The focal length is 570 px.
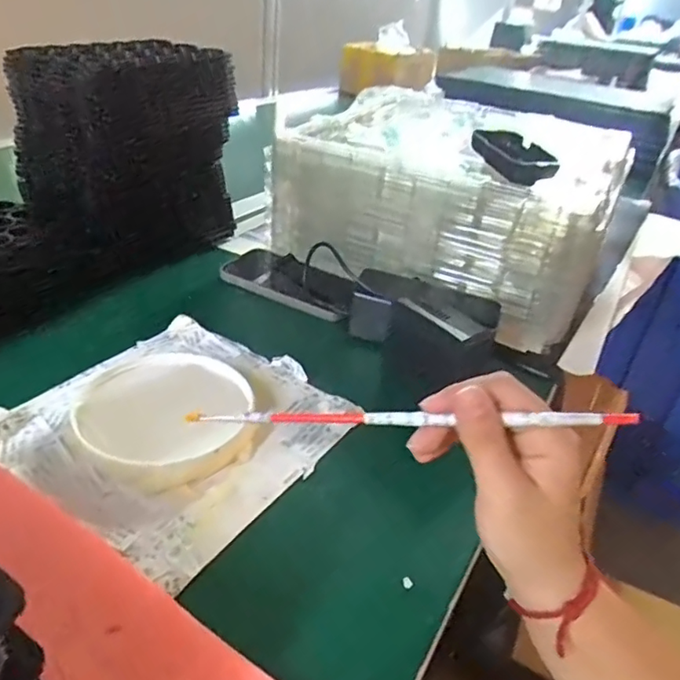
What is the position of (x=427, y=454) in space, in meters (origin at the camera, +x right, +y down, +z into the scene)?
(0.047, 0.061, 0.303)

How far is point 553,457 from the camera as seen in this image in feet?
0.918

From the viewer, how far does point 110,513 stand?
0.338m

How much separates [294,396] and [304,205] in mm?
247

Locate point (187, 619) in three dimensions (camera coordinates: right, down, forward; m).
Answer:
(-0.075, 0.136, 0.276)

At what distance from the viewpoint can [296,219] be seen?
618mm

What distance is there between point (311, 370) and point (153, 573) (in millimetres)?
277

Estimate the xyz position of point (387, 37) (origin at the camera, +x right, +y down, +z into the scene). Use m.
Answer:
(0.136, -0.866, 1.621)

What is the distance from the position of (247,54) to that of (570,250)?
1248 mm

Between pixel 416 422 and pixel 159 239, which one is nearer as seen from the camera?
pixel 416 422

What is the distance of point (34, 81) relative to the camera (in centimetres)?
49.4

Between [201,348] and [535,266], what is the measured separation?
0.304 metres

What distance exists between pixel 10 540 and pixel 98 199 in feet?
1.238

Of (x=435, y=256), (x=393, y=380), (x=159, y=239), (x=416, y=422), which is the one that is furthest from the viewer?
(x=159, y=239)

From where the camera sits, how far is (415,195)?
530mm

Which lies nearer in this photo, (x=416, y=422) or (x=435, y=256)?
(x=416, y=422)

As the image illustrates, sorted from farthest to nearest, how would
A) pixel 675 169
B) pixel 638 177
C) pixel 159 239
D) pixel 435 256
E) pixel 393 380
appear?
pixel 675 169
pixel 638 177
pixel 159 239
pixel 435 256
pixel 393 380

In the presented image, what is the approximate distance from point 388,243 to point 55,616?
419 millimetres

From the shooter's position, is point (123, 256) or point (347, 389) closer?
point (347, 389)

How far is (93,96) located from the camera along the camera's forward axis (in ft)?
1.751

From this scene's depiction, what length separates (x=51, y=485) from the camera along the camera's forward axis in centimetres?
34.9

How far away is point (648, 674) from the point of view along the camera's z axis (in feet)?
2.963

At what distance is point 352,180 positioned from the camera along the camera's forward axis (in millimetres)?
555
